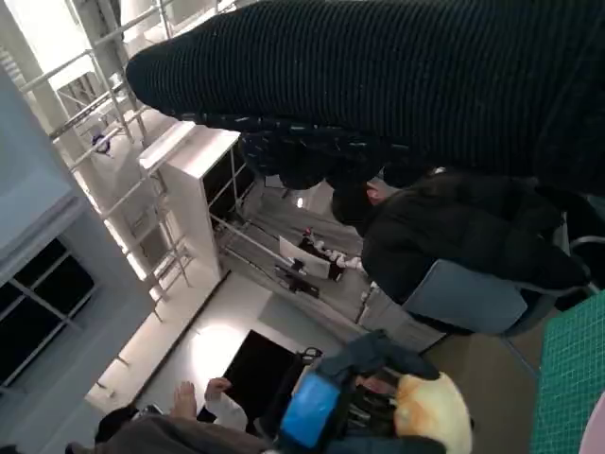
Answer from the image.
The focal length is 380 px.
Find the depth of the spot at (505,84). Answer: 2.8 inches
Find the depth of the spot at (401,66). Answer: 3.0 inches
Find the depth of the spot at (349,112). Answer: 3.3 inches
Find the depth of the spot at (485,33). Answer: 2.8 inches
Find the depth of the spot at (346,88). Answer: 3.2 inches
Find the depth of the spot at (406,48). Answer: 3.0 inches
